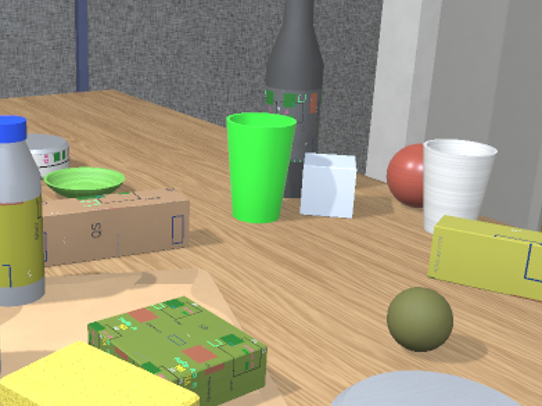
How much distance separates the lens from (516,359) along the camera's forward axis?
20.84 inches

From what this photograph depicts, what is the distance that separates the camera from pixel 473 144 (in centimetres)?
76.7

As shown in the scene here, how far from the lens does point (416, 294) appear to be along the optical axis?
517 millimetres

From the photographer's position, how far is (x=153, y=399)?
0.378 m

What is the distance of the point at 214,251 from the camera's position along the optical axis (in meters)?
0.678

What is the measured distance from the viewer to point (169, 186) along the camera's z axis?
0.853m

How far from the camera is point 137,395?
0.380 metres

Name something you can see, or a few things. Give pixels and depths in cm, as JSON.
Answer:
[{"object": "block", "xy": [329, 184], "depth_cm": 77.4}, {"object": "box", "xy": [186, 349], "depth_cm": 44.9}, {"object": "bottle", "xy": [11, 209], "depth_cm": 52.7}, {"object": "ball", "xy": [420, 319], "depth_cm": 50.7}]

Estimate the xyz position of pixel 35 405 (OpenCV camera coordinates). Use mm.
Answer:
(-115, 99, 371)

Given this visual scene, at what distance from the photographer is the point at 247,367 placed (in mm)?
455
